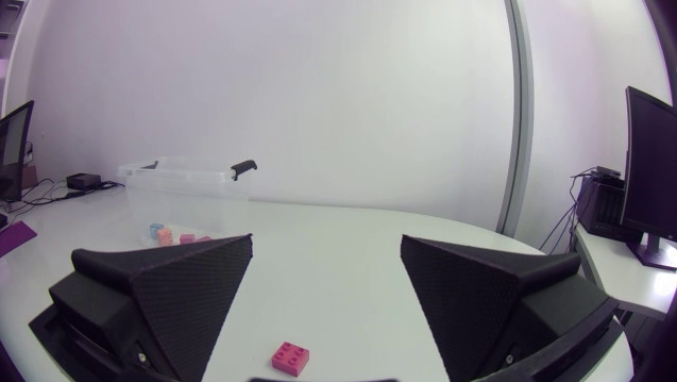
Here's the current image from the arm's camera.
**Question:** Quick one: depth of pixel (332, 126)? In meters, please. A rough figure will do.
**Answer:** Roughly 0.75 meters.

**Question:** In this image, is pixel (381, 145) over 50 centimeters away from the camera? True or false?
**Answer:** True.

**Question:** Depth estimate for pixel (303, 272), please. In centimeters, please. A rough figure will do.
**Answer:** Roughly 42 centimeters.

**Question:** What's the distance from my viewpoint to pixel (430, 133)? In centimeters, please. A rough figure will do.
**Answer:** Roughly 77 centimeters.

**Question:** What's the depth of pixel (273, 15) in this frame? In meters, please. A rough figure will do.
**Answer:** Roughly 0.64 meters.

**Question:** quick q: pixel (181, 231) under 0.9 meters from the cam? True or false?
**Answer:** True.

